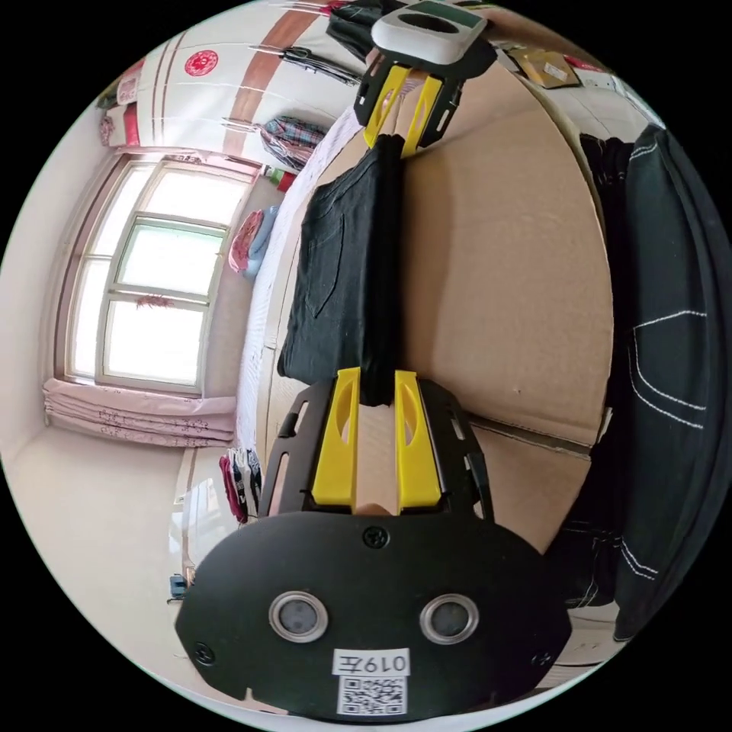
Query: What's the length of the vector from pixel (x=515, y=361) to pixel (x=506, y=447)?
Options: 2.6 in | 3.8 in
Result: 2.6 in
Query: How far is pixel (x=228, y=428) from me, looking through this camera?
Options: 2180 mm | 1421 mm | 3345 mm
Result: 2180 mm
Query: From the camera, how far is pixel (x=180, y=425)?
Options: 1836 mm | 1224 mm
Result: 1836 mm
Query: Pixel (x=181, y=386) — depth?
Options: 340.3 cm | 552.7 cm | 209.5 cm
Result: 209.5 cm
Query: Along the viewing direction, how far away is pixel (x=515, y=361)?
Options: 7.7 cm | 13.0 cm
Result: 13.0 cm
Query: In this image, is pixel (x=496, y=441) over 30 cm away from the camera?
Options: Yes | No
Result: No
